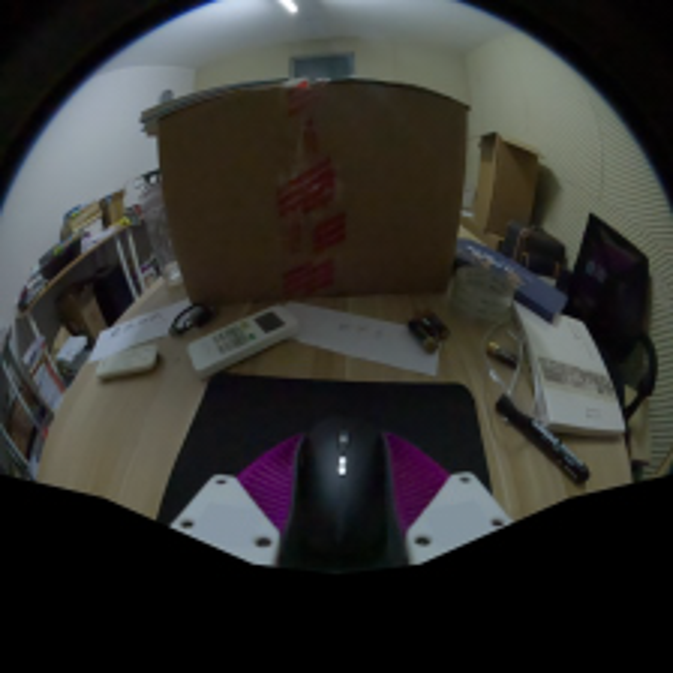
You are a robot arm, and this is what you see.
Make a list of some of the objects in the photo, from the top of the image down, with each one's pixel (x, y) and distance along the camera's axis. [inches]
1. large cardboard box: [506, 169]; 49.5 in
2. large cardboard box: [350, 187]; 10.9 in
3. clear plastic container: [151, 199]; 12.9 in
4. clear plastic container: [482, 292]; 12.2 in
5. white paper sheet: [154, 325]; 13.3 in
6. white paper sheet: [389, 344]; 11.9 in
7. black marker pen: [494, 350]; 10.9 in
8. white remote control: [214, 353]; 10.5 in
9. white remote control: [139, 359]; 10.3 in
10. black mouse pad: [238, 419]; 8.3 in

